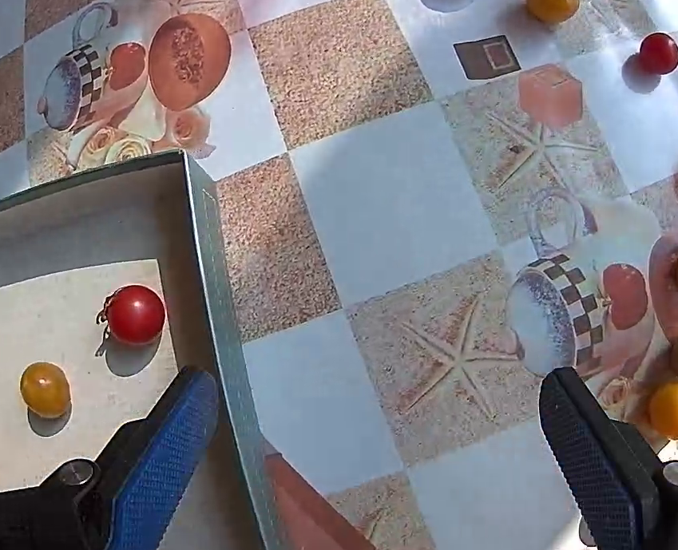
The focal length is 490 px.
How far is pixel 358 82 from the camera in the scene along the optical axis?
0.636ft

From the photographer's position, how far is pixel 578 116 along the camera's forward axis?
184mm

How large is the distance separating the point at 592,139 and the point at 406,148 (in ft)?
0.263

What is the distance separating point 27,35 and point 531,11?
27.1cm

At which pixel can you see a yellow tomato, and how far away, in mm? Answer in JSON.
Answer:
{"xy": [44, 389], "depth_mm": 171}

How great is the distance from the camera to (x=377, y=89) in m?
0.193

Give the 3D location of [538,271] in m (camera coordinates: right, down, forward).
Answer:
(0.077, -0.001, 0.179)

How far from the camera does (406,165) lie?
0.188 metres

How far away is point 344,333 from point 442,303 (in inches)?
1.49

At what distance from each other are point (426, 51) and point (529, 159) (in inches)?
2.53

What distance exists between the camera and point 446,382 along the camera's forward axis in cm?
17.8

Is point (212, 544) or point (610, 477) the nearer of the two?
point (610, 477)

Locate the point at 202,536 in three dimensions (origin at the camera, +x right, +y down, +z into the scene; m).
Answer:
(-0.057, 0.107, 0.176)

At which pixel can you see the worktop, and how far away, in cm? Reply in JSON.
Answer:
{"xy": [390, 206], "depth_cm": 18.7}

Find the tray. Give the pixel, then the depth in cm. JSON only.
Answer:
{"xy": [212, 271], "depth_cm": 16.5}

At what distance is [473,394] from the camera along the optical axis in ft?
0.578

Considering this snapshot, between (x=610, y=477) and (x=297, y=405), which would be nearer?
(x=610, y=477)

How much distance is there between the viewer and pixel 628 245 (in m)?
0.176

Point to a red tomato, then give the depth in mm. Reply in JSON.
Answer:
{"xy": [135, 314], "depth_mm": 170}

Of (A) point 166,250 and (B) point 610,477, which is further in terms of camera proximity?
(A) point 166,250

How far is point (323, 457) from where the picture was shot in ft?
0.589
